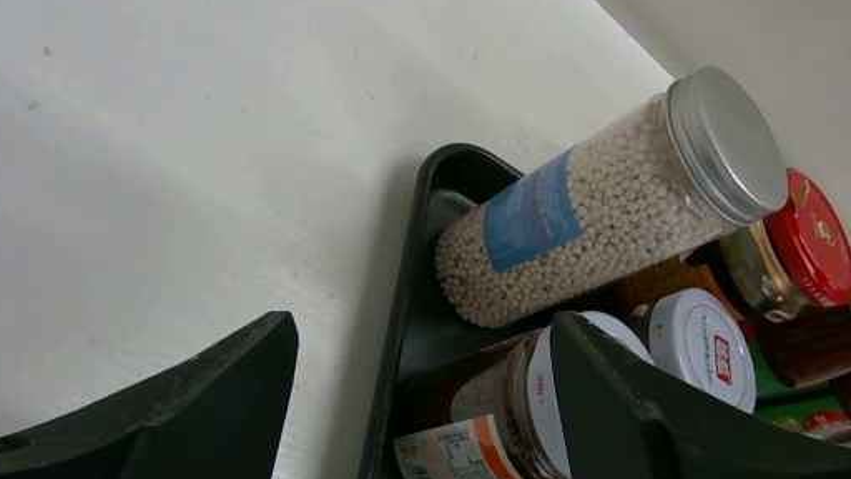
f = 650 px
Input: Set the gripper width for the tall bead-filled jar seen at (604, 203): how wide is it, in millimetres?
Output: About 57 mm, judging by the image.
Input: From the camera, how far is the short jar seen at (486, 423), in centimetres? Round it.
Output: I'd say 22 cm.
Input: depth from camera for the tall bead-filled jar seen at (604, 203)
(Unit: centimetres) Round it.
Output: Estimated at 24 cm.
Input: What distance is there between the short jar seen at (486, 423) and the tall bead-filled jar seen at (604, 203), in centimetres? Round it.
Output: Approximately 9 cm.
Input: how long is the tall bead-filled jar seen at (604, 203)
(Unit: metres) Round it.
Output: Best guess, 0.15 m.
